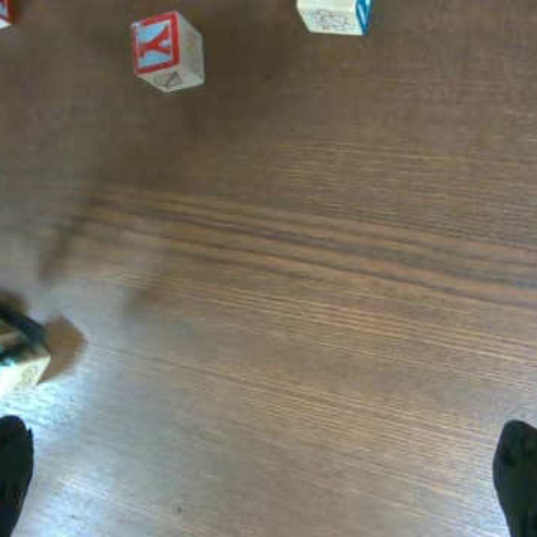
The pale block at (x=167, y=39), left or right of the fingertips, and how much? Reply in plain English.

About 0.05m left, I think.

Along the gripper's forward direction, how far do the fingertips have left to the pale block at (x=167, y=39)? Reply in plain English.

About 0.23m, forward only.

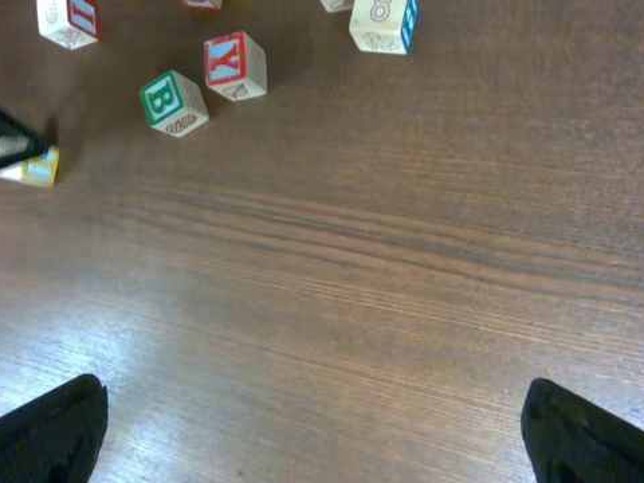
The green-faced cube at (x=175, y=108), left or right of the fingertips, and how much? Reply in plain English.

About 0.10m left, I think.

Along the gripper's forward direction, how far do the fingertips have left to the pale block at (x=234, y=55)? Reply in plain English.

About 0.23m, forward only.

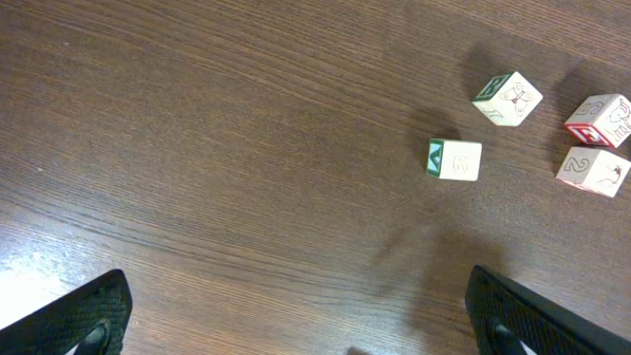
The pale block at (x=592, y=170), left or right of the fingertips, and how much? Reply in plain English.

About 0.23m right, I think.

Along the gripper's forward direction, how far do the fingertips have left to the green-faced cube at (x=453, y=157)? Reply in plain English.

About 0.17m, forward only.

